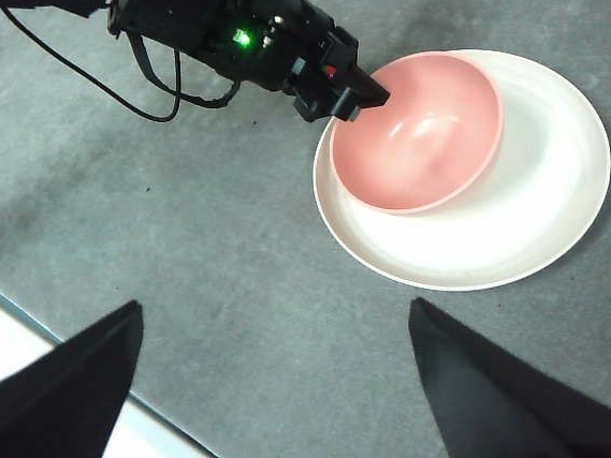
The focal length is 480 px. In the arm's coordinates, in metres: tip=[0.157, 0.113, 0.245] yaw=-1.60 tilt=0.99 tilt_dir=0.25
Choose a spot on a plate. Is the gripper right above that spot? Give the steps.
Plate: pixel (524, 212)
Where the gripper would land: (411, 430)
Error right in the picture ≈ 0.096 m
Error up in the picture ≈ 0.133 m
Picture right, in the arm's axes = (cos(yaw), sin(yaw)) = (cos(-1.60), sin(-1.60)) = (-0.029, -1.000)
Picture up, in the arm's axes = (-sin(yaw), cos(yaw)) = (1.000, -0.029)
Move = error right × picture right + error up × picture up = 0.096 × (-0.029, -1.000) + 0.133 × (1.000, -0.029) = (0.130, -0.100) m
Target = tip + move = (0.157, 0.113) + (0.130, -0.100) = (0.287, 0.013) m
Length of the move = √(0.130² + (-0.100)²) = 0.164 m
Lined up (within 0.02 m)? 0.164 ≥ 0.02, so no
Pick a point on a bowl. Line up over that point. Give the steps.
Bowl: pixel (418, 143)
Where the gripper would land: (411, 430)
Error right in the picture ≈ 0.036 m
Error up in the picture ≈ 0.205 m
Picture right, in the arm's axes = (cos(yaw), sin(yaw)) = (cos(-1.60), sin(-1.60)) = (-0.029, -1.000)
Picture up, in the arm's axes = (-sin(yaw), cos(yaw)) = (1.000, -0.029)
Move = error right × picture right + error up × picture up = 0.036 × (-0.029, -1.000) + 0.205 × (1.000, -0.029) = (0.204, -0.042) m
Target = tip + move = (0.157, 0.113) + (0.204, -0.042) = (0.361, 0.071) m
Length of the move = √(0.204² + (-0.042)²) = 0.208 m
Already lined up (within 0.02 m)? 0.208 ≥ 0.02, so no
